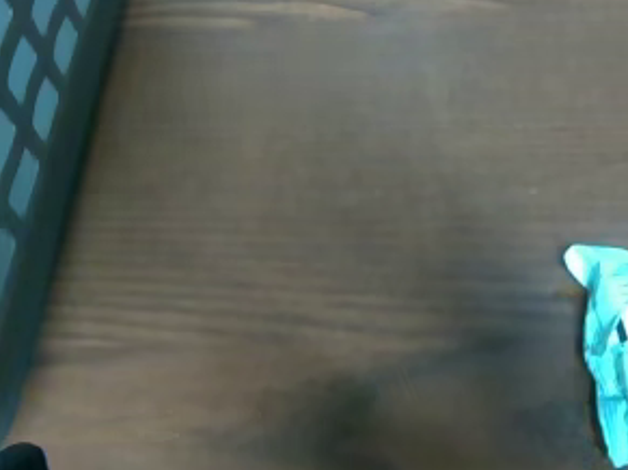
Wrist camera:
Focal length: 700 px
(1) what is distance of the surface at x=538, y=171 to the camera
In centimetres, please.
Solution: The camera is 29.9 cm from the surface at x=538, y=171.
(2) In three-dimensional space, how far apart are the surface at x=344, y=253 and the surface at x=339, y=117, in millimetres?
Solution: Somewhere around 74 mm.
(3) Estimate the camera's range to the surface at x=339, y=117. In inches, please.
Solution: I'd estimate 13.2 in.
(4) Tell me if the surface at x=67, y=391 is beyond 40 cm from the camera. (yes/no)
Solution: no
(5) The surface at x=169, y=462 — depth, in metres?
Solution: The camera is 0.268 m from the surface at x=169, y=462.
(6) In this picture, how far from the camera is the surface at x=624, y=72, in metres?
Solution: I'd say 0.316 m.
